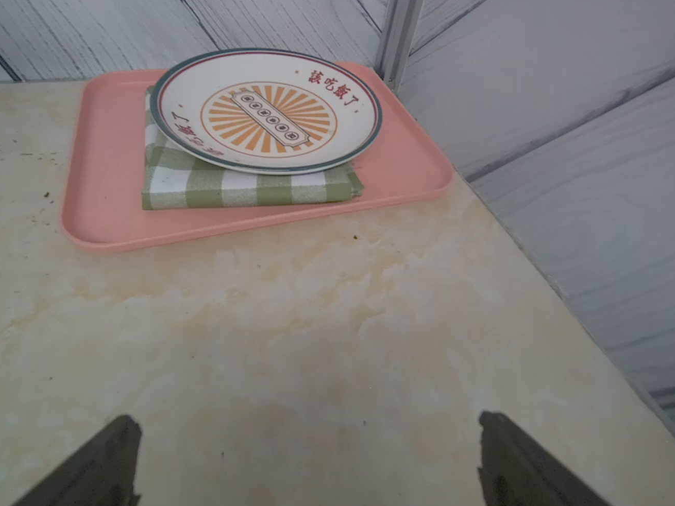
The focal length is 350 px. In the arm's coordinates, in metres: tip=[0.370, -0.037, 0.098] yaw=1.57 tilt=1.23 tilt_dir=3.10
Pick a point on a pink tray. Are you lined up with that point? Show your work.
Pink tray: pixel (403, 168)
Going straight down, the gripper lands at: (295, 479)
Offset right in the picture: about 0.087 m
Offset up in the picture: about 0.214 m
Picture right, in the arm's axes = (cos(yaw), sin(yaw)) = (cos(1.57), sin(1.57)) = (0.001, 1.000)
Picture up, in the arm's axes = (-sin(yaw), cos(yaw)) = (-1.000, 0.001)
Move = offset right * picture right + offset up * picture up = 0.087 * (0.001, 1.000) + 0.214 * (-1.000, 0.001) = (-0.214, 0.087) m
Target = tip + move = (0.370, -0.037) + (-0.214, 0.087) = (0.156, 0.050) m
Distance to move = sqrt((-0.214)^2 + 0.087^2) = 0.231 m
Lined up (within 0.02 m)? 0.231 >= 0.02, so no
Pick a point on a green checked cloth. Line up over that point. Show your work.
Green checked cloth: pixel (183, 181)
Going straight down, the gripper lands at: (295, 479)
Offset right in the picture: about -0.086 m
Offset up in the picture: about 0.155 m
Picture right, in the arm's axes = (cos(yaw), sin(yaw)) = (cos(1.57), sin(1.57)) = (0.001, 1.000)
Picture up, in the arm's axes = (-sin(yaw), cos(yaw)) = (-1.000, 0.001)
Move = offset right * picture right + offset up * picture up = -0.086 * (0.001, 1.000) + 0.155 * (-1.000, 0.001) = (-0.155, -0.086) m
Target = tip + move = (0.370, -0.037) + (-0.155, -0.086) = (0.215, -0.123) m
Distance to move = sqrt((-0.155)^2 + (-0.086)^2) = 0.177 m
Lined up to begin with (within 0.02 m)? 0.177 >= 0.02, so no
